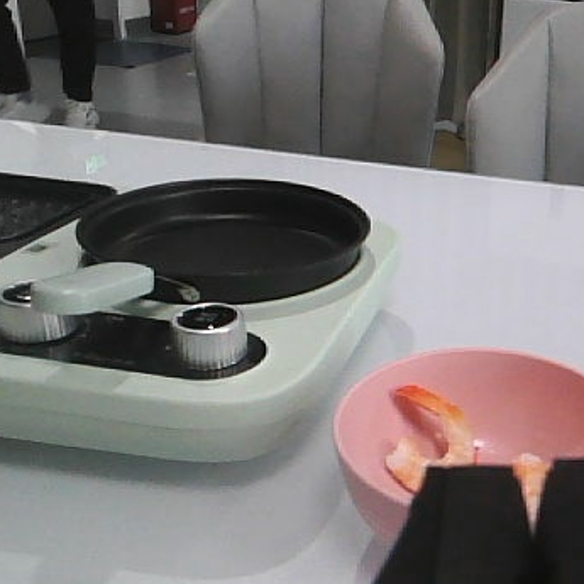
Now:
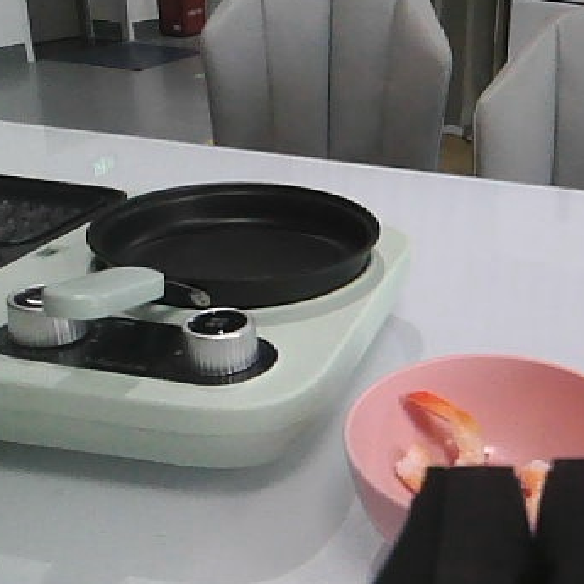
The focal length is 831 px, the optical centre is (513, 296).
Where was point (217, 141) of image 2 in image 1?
[209, 138]
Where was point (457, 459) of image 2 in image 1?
[447, 453]
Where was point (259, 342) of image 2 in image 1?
[249, 337]
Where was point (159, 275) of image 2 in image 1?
[149, 270]
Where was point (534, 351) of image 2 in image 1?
[524, 346]
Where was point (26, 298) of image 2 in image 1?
[15, 294]
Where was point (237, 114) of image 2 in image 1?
[229, 111]
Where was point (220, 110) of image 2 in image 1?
[212, 108]
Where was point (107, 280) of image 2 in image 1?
[96, 275]
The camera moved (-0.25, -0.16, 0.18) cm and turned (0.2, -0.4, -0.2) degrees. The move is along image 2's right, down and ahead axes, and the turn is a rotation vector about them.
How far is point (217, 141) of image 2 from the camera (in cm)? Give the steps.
In image 1: (209, 138)
Lens distortion: small
With the camera's turn undone = (209, 138) rotated by (-0.2, 0.4, 0.2) degrees = (216, 140)
Parallax in x = 216 − 217 = -1 px, too small to triangulate
Estimated depth ≈ 169.3 cm
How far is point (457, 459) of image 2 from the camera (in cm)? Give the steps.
In image 1: (447, 453)
Lens distortion: small
With the camera's turn undone = (447, 453) rotated by (-0.2, 0.4, 0.2) degrees = (452, 456)
Parallax in x = 452 − 457 = -5 px, too small to triangulate
Estimated depth ≈ 39.5 cm
